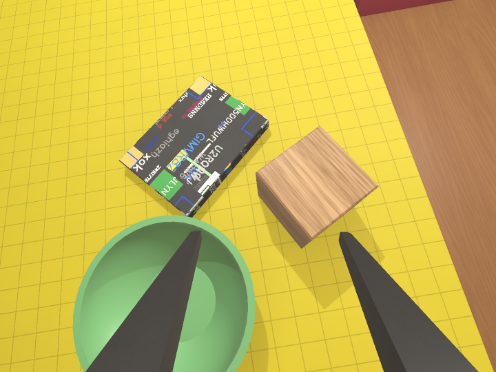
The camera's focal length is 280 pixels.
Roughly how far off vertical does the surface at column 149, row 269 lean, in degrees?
55

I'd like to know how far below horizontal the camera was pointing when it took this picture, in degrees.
71

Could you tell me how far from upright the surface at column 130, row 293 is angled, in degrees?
52

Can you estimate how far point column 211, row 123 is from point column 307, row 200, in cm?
11.4

